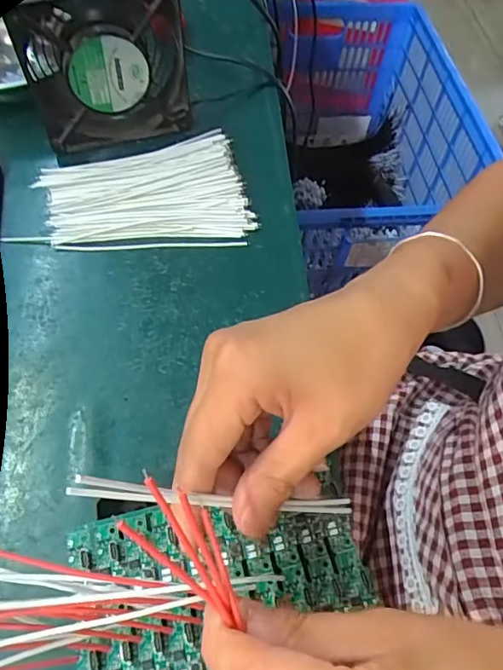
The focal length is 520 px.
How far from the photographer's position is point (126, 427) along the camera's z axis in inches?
12.37

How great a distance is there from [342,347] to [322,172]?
1.235 metres

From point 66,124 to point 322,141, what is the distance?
3.773ft

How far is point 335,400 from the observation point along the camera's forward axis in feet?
0.651

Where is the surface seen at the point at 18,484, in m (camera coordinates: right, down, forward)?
(-0.133, 0.085, 0.295)

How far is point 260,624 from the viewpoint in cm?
17.8

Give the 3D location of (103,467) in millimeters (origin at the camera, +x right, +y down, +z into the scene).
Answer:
(-86, 77, 302)

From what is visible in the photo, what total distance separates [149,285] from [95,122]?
17.0cm

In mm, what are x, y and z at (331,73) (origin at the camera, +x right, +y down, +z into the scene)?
(200, -657, 1301)

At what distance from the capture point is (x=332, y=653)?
16.8 centimetres

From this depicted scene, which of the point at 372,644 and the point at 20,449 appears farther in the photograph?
the point at 20,449

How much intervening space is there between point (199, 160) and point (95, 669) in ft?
1.138

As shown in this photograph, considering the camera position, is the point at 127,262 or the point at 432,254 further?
the point at 127,262

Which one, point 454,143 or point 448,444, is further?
point 454,143

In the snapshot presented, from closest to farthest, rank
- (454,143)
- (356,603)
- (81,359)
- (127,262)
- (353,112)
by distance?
1. (356,603)
2. (81,359)
3. (127,262)
4. (454,143)
5. (353,112)

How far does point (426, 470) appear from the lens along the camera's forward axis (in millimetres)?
346

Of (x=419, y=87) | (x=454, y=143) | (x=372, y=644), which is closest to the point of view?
(x=372, y=644)

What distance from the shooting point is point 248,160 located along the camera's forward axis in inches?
17.06

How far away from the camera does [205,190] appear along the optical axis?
0.405 m

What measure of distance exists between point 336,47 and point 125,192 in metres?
1.096

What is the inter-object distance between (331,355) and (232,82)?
37.9 cm

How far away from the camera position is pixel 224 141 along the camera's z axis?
0.437 meters

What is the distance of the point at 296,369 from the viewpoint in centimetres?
19.4
